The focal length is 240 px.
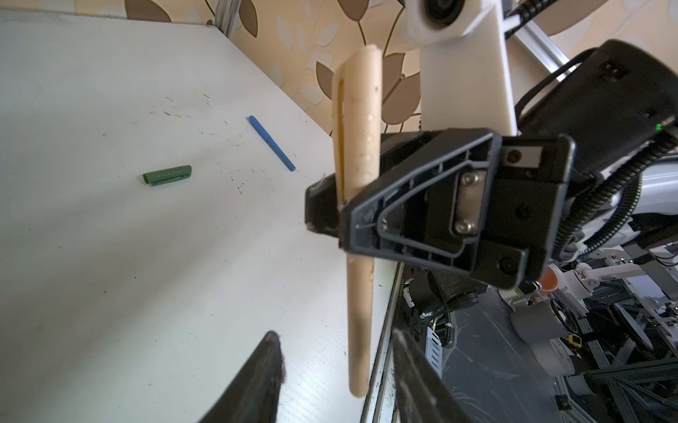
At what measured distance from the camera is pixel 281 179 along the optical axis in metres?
0.448

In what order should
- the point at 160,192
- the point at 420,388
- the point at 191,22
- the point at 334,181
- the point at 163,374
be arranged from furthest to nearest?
the point at 191,22 → the point at 160,192 → the point at 163,374 → the point at 334,181 → the point at 420,388

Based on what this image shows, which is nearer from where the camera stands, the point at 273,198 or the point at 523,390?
the point at 273,198

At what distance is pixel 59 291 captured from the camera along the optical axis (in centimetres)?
21.4

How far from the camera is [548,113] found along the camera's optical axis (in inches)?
5.97

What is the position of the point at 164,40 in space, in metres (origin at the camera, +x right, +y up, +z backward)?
(-0.354, 0.327, -0.481)

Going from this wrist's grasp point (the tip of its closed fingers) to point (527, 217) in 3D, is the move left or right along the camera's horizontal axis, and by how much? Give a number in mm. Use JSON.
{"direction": "right", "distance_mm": 88}

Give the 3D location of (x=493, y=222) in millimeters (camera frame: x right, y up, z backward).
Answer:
(77, -5, -118)

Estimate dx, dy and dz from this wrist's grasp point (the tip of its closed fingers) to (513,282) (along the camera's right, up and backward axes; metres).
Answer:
(0.080, 0.021, -0.013)

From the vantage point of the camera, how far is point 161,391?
0.707 ft

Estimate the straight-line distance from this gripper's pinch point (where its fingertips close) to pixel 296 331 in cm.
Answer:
24.6

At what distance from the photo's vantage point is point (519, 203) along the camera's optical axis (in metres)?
0.110

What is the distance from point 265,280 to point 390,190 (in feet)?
0.934

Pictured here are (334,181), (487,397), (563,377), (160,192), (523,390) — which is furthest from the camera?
(563,377)

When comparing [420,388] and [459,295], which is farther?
[459,295]

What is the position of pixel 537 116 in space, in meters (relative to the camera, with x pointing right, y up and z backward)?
(0.132, 0.059, -0.157)

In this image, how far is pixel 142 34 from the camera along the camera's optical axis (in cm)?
45.4

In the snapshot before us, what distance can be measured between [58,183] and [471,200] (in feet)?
1.292

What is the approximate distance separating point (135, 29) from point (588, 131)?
676 millimetres

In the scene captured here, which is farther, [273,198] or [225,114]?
[225,114]

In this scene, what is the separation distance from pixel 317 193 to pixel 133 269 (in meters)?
0.273

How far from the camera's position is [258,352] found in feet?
0.260

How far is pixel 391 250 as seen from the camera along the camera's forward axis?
0.093 metres

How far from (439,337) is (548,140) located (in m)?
0.443

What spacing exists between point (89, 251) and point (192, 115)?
25.9cm

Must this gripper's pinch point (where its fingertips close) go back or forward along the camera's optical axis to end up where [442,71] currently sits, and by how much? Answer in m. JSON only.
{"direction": "forward", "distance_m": 0.029}

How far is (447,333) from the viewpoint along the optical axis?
0.469 metres
